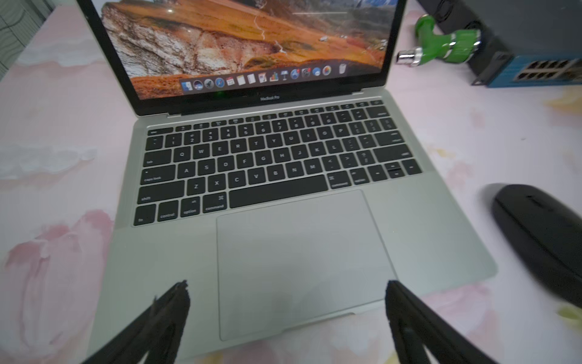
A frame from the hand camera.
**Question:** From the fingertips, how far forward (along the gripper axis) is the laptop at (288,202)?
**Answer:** 96mm.

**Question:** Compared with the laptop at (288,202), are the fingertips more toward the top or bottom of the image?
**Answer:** Bottom.

